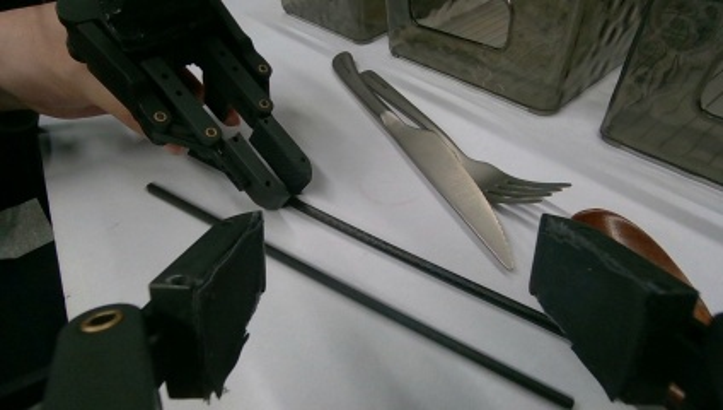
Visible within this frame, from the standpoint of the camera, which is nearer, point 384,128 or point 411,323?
point 411,323

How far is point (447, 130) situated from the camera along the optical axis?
228 millimetres

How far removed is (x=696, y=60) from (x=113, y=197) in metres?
0.312

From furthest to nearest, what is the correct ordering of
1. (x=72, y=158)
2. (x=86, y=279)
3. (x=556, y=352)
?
(x=72, y=158), (x=86, y=279), (x=556, y=352)

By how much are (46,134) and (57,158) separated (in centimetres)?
4.7

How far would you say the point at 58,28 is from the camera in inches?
7.36

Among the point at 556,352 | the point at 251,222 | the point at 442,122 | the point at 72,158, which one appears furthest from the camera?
the point at 72,158

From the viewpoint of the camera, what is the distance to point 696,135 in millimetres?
164

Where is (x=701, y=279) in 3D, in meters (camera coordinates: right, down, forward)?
(0.130, 0.028, 0.141)

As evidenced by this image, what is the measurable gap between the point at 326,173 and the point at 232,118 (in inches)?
2.90

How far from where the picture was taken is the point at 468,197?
0.181m

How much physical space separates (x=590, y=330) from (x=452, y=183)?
4.75 inches

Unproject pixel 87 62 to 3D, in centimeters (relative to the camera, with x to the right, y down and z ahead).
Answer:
(-12.7, -6.6, 17.1)

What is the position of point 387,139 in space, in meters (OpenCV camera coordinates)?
(0.017, -0.041, 0.230)

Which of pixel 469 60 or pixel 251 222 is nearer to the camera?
pixel 251 222

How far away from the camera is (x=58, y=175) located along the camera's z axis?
262mm

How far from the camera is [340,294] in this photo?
16.1 cm

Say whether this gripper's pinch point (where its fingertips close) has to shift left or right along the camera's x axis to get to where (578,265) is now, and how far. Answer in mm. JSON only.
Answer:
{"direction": "right", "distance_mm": 37}

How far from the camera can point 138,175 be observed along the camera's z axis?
24.8 cm

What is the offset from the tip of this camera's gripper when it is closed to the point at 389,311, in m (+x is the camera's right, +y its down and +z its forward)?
(0.003, 0.037, 0.039)

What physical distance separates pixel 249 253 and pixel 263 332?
8.5 cm

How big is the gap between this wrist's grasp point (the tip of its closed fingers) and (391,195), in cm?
8.6

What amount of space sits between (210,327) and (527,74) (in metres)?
0.218

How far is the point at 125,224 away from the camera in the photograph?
0.704 feet

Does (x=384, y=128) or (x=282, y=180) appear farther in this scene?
(x=384, y=128)

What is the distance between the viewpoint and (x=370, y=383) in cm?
13.4

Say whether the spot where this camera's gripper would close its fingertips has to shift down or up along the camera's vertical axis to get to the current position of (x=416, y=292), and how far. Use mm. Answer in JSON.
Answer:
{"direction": "down", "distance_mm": 30}
